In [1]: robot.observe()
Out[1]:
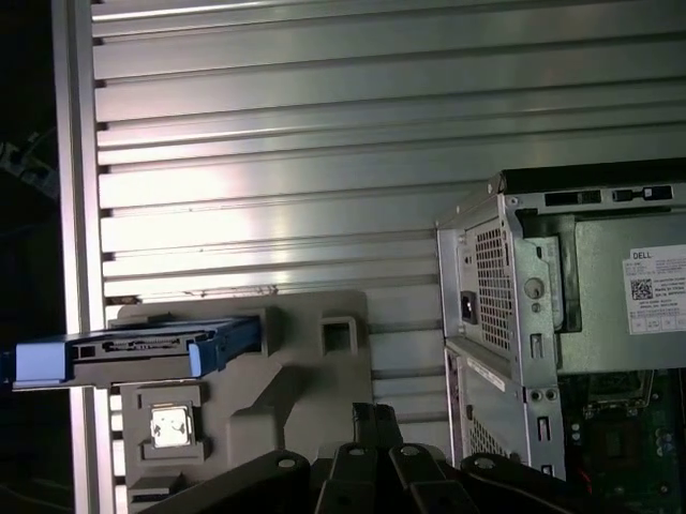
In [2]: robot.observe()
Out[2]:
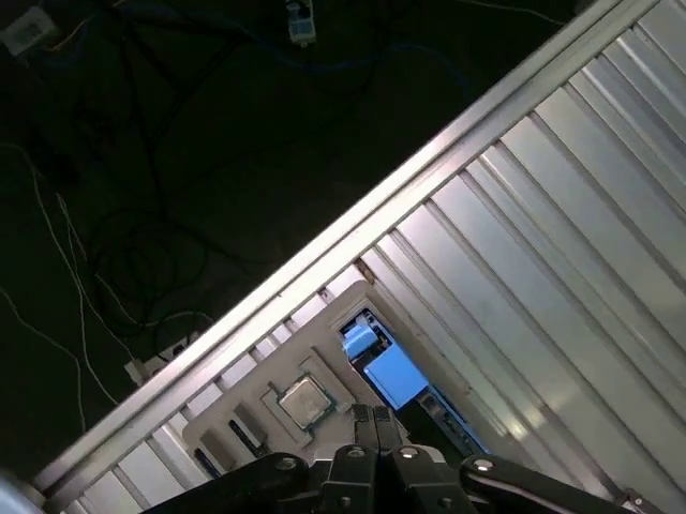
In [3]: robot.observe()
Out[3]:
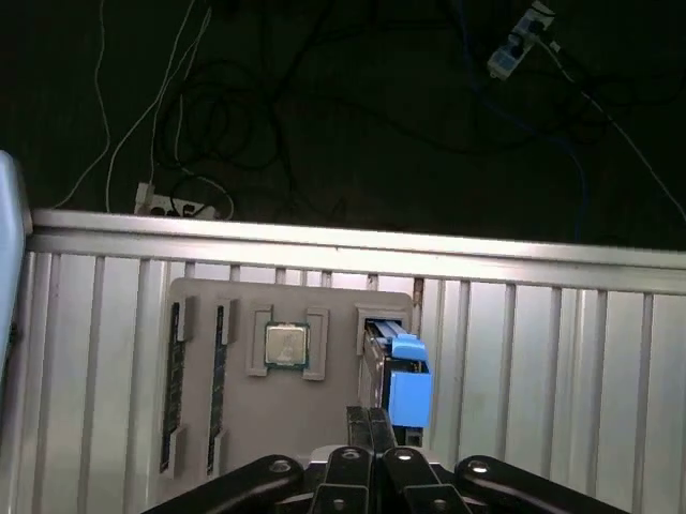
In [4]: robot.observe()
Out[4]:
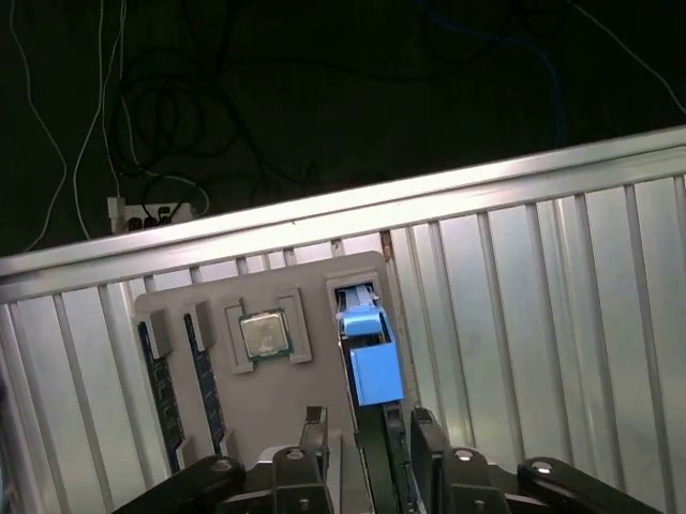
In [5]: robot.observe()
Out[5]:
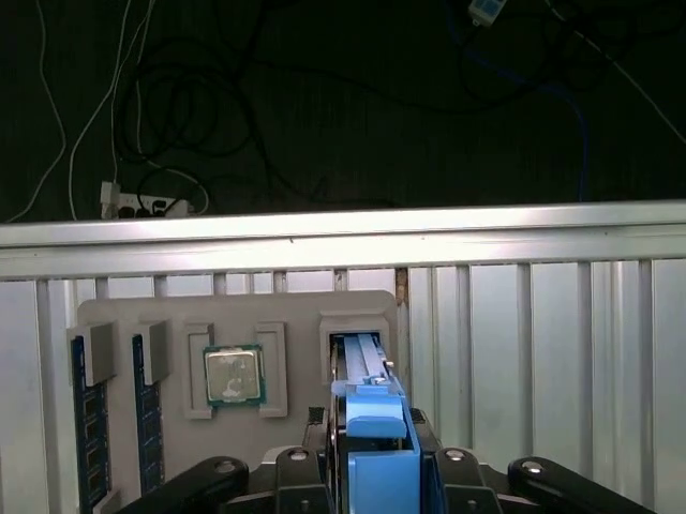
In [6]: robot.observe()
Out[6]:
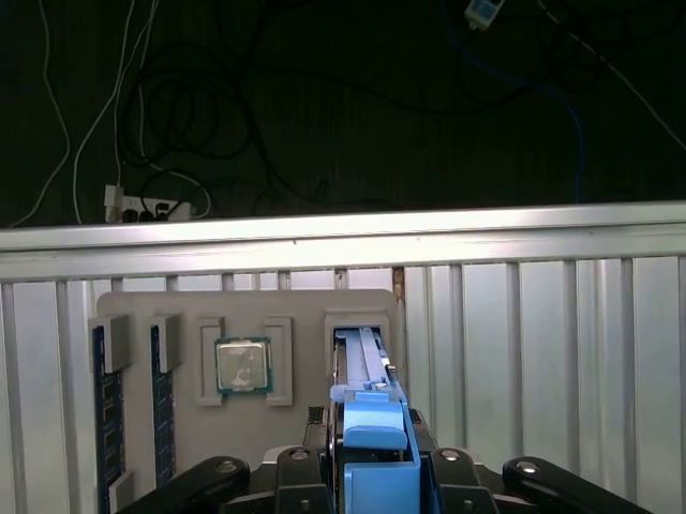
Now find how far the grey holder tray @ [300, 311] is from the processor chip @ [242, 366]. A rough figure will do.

The Euclidean distance from the processor chip @ [242, 366] to the grey holder tray @ [300, 311] measures 53 millimeters.

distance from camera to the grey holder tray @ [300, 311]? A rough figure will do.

The photo places the grey holder tray @ [300, 311] at a depth of 292 millimeters.

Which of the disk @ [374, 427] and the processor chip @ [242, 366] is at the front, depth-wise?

Measured from the camera, the closer of the disk @ [374, 427] and the processor chip @ [242, 366] is the disk.

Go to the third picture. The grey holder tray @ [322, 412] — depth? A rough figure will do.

From the look of it, the grey holder tray @ [322, 412] is 358 millimeters from the camera.

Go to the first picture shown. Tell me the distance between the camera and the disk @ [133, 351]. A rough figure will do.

The distance from the camera to the disk @ [133, 351] is 220 millimeters.

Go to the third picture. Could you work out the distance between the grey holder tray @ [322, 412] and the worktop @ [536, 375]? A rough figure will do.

The straight-line distance between the grey holder tray @ [322, 412] and the worktop @ [536, 375] is 187 millimeters.

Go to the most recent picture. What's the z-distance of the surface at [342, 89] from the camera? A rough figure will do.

Seen from the camera, the surface at [342, 89] lies at a depth of 1115 millimeters.

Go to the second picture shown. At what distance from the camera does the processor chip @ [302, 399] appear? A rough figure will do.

Measured from the camera, the processor chip @ [302, 399] is 347 millimeters away.

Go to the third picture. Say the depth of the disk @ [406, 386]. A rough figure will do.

The distance from the camera to the disk @ [406, 386] is 208 millimeters.

